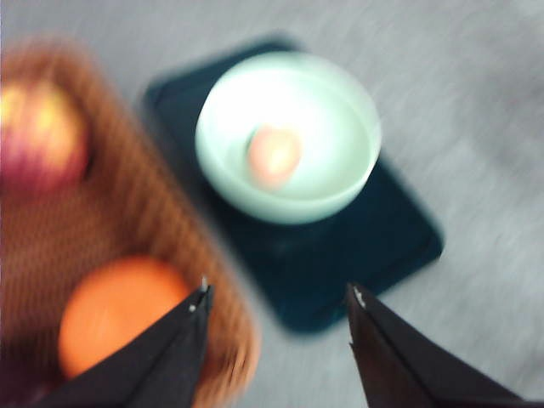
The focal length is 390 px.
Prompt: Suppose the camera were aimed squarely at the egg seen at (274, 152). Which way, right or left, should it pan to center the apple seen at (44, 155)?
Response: left

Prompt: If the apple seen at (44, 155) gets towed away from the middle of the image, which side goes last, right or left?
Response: right

